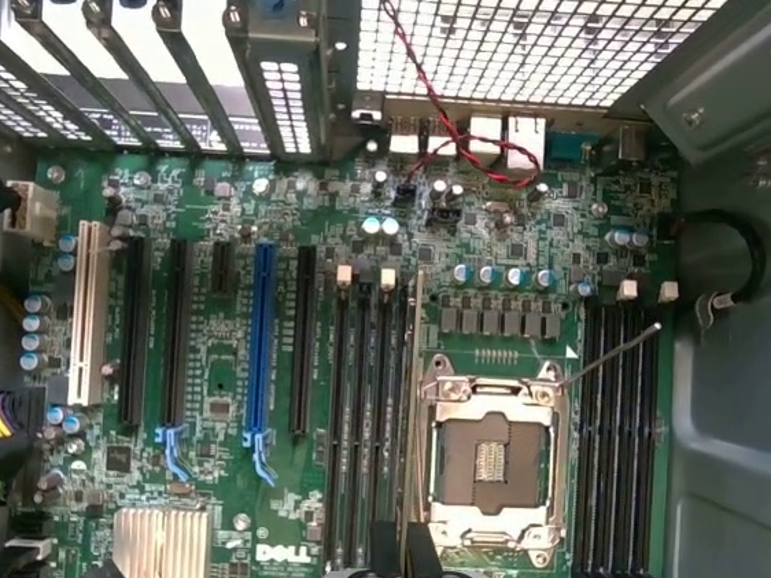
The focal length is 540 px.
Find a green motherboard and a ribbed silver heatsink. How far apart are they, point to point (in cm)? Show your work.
Green motherboard: pixel (224, 370), depth ~ 26.7 cm
Ribbed silver heatsink: pixel (162, 551), depth ~ 25.8 cm
Difference across the image ~ 9.1 cm
Depth difference = 26.7 - 25.8 = 0.9 cm
Straight-line distance = sqrt(difference across the image**2 + depth difference**2) = sqrt(9.1**2 + 0.9**2) = 9.1 cm
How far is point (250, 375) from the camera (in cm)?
25.9
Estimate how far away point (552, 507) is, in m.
0.27
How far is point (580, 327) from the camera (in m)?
0.27
